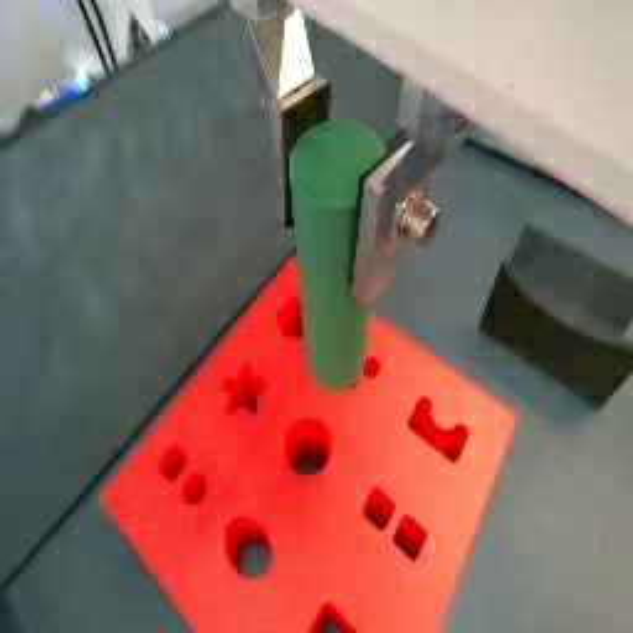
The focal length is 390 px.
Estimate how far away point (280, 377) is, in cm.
32.9
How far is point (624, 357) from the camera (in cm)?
31.3
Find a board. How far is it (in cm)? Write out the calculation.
Position in the image: (199, 508)
Endpoints: (178, 397), (453, 589)
Apparent size = √((453 - 178)² + (589 - 397)²) = 335 px
True size ≈ 23.2 cm
Depth = focal length × true size / apparent size = 390 × 23.2 / 335 = 27.0 cm
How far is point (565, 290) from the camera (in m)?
0.407
